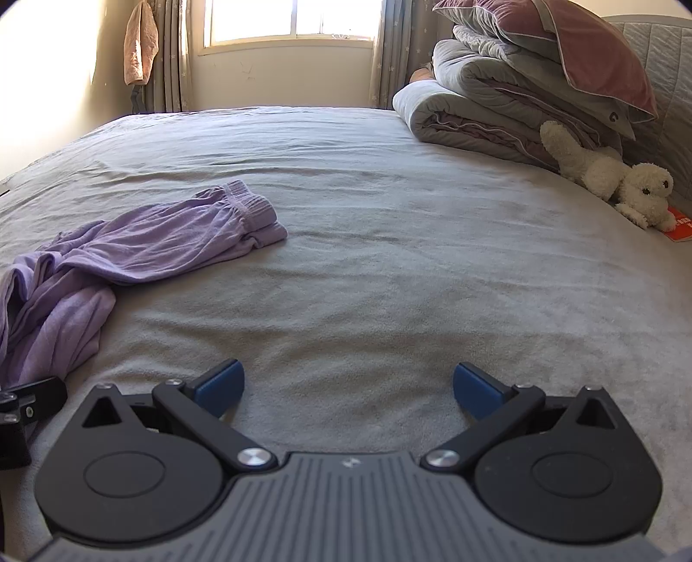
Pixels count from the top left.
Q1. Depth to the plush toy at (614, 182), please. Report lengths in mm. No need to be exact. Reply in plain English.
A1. It's 419 millimeters away.

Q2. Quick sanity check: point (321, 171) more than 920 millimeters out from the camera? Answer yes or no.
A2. No.

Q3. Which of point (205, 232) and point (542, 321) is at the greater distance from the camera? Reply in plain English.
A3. point (205, 232)

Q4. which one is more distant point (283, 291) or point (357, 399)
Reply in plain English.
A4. I think point (283, 291).

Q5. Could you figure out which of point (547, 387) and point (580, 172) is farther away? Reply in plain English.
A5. Point (580, 172) is the more distant one.

